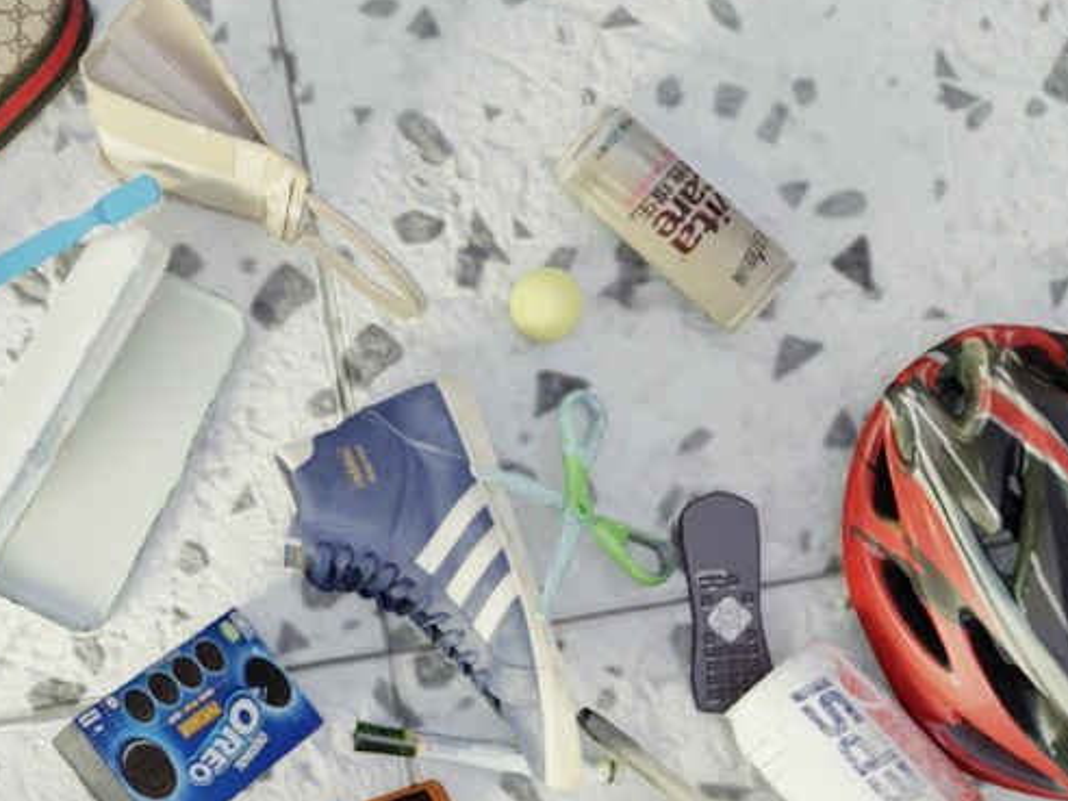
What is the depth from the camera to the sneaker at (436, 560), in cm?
105.3
